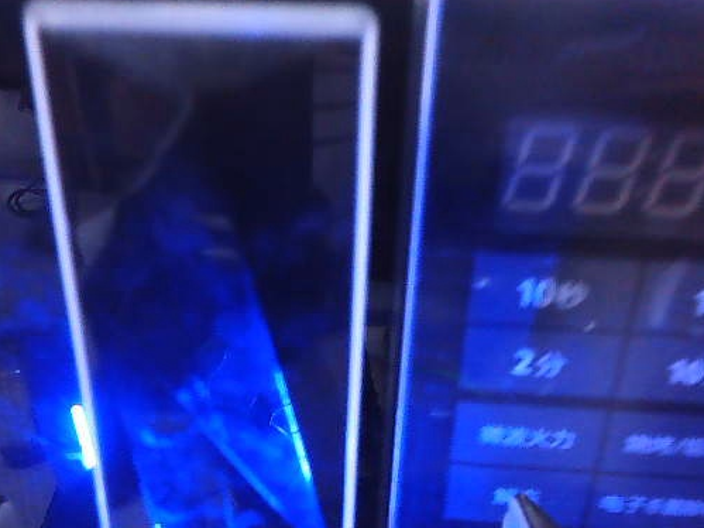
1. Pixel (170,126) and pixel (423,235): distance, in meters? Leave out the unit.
0.052
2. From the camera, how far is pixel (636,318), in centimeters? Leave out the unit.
11.4
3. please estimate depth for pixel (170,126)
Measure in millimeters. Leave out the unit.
68
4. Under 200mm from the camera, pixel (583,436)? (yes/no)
yes
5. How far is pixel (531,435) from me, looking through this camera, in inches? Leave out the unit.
4.9
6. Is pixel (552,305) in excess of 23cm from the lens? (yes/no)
no
